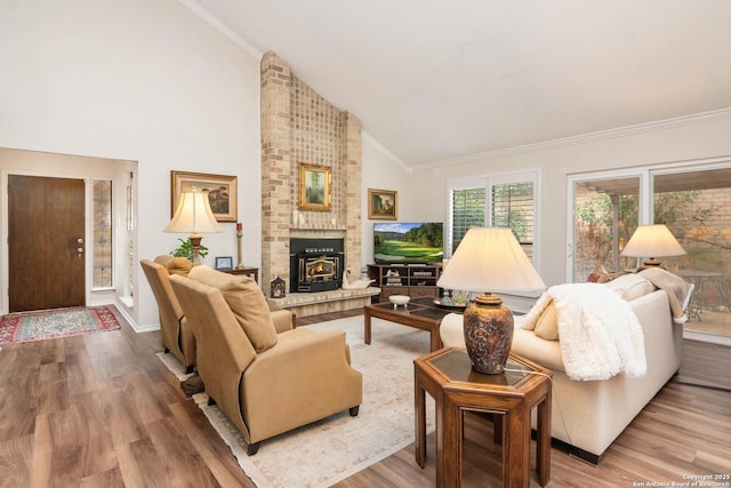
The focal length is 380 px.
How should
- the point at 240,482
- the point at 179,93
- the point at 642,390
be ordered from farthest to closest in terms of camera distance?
the point at 179,93
the point at 642,390
the point at 240,482

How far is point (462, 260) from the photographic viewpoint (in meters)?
1.83

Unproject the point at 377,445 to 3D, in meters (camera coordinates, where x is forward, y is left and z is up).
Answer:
(2.17, -0.07, -1.15)

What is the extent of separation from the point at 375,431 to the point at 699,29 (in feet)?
13.7

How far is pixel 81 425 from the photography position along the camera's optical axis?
7.81 feet

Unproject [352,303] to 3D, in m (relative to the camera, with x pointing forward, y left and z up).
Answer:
(6.18, 0.21, -0.96)

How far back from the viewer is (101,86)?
441 centimetres

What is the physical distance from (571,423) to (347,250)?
4679 millimetres

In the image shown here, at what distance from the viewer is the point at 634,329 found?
201cm

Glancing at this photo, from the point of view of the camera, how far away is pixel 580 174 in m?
5.17

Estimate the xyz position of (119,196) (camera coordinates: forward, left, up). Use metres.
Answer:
(6.14, 3.97, 0.77)

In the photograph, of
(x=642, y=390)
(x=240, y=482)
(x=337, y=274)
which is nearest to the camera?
(x=240, y=482)

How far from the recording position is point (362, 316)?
18.4 ft

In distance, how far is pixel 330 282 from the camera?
610cm

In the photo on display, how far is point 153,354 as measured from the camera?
3773mm

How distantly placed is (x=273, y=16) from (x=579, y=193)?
4658 millimetres

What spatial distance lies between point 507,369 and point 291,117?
5.17 meters

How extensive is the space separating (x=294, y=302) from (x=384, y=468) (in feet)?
11.8

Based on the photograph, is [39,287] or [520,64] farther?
[39,287]

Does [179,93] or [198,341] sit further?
[179,93]

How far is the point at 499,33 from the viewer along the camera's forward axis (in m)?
3.89

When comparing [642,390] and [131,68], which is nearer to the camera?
[642,390]

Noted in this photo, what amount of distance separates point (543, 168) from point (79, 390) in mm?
5886
